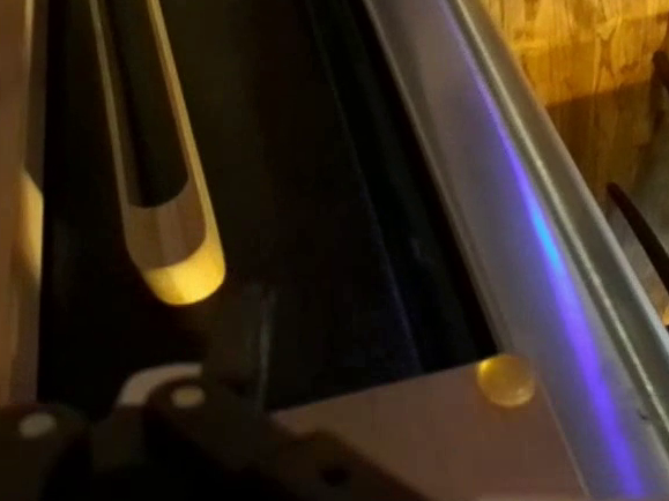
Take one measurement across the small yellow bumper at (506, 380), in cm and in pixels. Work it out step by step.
Actual size ≈ 1.2 cm
Edges: (476, 380), (535, 380)
Size in the image = 535 − 476 = 59 px
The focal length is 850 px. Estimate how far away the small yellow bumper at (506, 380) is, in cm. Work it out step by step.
Depth = focal length × actual size / size in the image = 850 × 1.2 / 59 = 17.3 cm
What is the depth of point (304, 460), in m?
0.094
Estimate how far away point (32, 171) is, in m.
0.286
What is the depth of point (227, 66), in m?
0.326
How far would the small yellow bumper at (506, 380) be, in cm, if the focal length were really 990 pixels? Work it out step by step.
Depth = focal length × actual size / size in the image = 990 × 1.2 / 59 = 20.1 cm
